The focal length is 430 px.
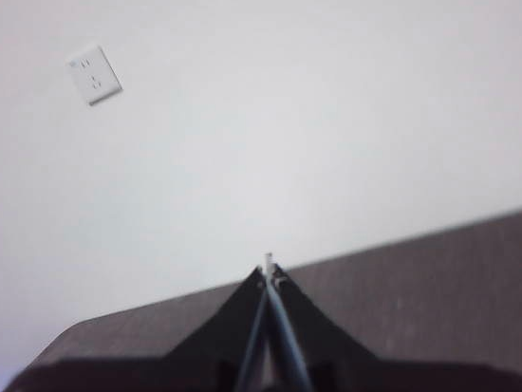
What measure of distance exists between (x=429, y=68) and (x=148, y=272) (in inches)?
28.79

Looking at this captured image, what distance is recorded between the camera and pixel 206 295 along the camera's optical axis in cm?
95.1

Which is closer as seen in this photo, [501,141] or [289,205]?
[501,141]

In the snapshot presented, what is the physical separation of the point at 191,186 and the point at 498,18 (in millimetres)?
619

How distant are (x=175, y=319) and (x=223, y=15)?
1.998ft

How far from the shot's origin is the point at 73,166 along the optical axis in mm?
943

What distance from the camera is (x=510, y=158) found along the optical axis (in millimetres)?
721

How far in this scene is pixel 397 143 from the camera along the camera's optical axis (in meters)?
0.759

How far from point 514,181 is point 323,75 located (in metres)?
0.375

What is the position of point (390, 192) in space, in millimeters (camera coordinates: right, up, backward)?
(242, 7, -795)

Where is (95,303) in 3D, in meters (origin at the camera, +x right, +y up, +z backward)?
(-0.412, -0.271, -1.085)

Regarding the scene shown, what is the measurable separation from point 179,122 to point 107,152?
0.185 m

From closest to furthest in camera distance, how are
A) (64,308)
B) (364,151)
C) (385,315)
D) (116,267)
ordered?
(385,315) → (364,151) → (116,267) → (64,308)

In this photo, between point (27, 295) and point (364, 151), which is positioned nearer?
point (364, 151)

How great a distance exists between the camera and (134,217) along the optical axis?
37.71 inches

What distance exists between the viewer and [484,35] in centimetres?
66.5

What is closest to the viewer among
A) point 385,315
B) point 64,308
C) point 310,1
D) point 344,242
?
point 385,315

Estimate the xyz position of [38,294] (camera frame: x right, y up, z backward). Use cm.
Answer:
(-57.1, -25.4, -111.6)

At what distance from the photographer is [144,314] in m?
0.992

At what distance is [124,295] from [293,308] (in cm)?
103.3

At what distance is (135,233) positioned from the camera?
0.974m

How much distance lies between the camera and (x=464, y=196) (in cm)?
76.2
